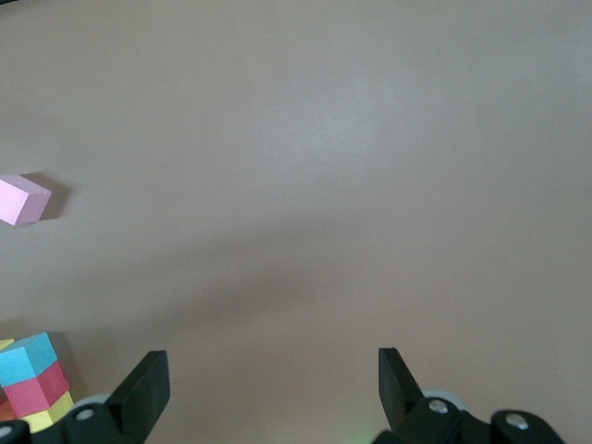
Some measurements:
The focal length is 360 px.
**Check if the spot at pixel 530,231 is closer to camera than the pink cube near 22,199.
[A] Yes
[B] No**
[B]

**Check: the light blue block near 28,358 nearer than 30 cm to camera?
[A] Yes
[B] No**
[B]

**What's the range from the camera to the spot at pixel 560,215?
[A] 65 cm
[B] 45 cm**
[A]

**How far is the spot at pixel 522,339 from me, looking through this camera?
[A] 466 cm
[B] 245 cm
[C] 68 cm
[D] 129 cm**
[C]

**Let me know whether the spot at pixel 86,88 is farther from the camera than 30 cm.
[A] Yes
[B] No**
[A]

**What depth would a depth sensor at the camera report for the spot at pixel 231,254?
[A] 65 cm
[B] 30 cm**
[A]

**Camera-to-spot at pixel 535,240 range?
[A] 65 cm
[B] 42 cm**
[A]

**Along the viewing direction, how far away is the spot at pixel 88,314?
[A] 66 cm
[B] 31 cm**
[A]

